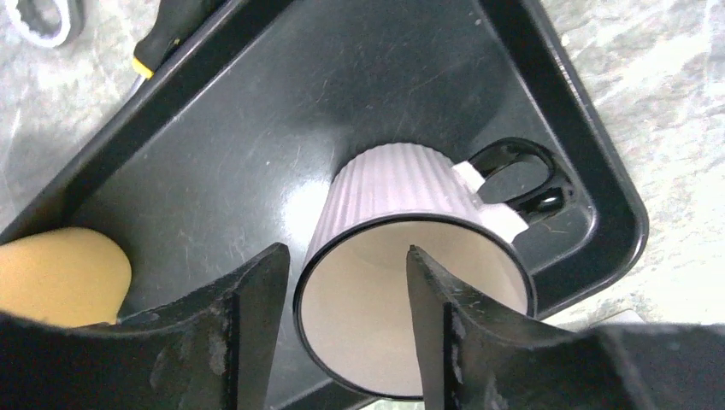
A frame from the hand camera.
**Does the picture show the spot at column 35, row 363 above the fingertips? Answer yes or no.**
No.

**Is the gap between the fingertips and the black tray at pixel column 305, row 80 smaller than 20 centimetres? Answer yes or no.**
Yes.

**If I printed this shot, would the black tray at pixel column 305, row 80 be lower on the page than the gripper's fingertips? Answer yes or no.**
No.

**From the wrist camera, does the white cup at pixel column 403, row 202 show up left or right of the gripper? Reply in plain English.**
To line up with the white cup at pixel column 403, row 202, the gripper must shift right.

